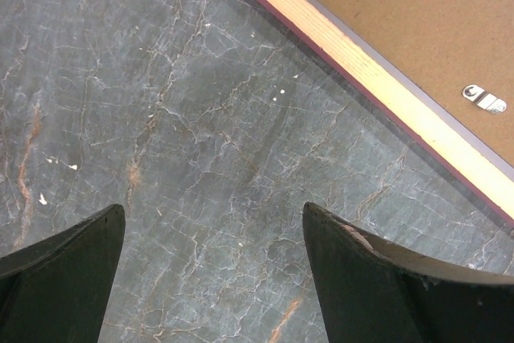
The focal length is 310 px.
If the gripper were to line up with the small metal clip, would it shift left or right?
right
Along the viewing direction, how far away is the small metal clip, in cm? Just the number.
18.7
